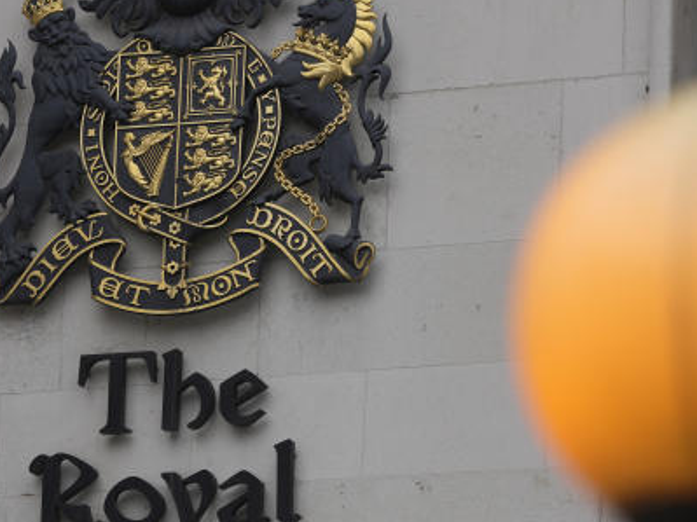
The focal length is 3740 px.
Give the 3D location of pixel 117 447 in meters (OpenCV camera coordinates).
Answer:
(-1.15, 0.93, 18.64)

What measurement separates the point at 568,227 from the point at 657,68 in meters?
12.7

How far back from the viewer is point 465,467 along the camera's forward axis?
17.9 metres

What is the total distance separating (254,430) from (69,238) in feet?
4.83

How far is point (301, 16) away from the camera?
18.8 metres

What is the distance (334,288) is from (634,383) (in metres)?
13.0

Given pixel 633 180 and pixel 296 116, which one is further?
pixel 296 116

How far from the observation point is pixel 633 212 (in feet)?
18.0

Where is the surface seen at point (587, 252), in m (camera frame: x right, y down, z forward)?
(0.35, -0.01, 5.51)

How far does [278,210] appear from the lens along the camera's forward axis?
18.6 meters

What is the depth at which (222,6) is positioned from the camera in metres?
19.0

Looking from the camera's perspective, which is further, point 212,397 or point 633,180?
point 212,397

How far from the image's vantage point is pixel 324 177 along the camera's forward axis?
18.5 meters

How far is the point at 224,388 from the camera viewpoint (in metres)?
18.5

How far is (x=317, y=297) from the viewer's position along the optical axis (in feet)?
60.6

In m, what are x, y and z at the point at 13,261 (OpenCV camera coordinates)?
(-1.71, 0.00, 19.06)

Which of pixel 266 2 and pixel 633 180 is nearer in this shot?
pixel 633 180

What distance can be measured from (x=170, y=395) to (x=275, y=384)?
55cm

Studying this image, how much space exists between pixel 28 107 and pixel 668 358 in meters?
14.2

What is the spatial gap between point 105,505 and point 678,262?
43.5 ft

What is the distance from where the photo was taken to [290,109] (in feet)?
61.3
